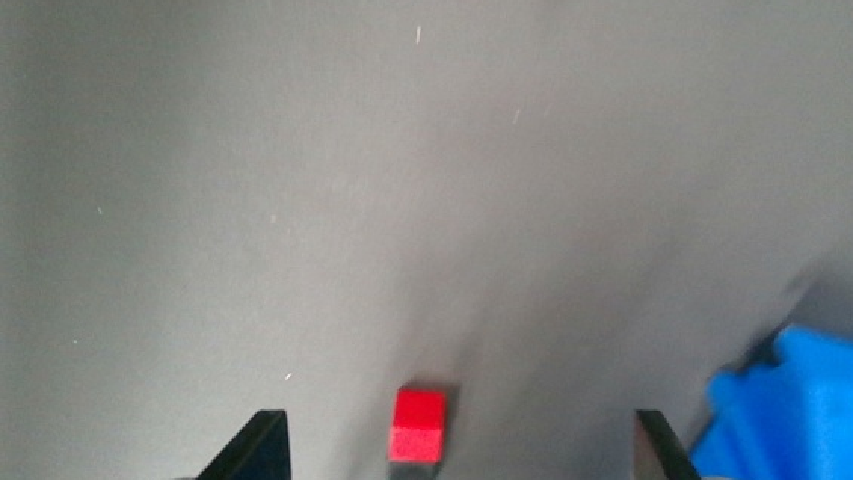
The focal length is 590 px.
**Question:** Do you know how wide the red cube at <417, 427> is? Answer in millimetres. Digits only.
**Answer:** 37

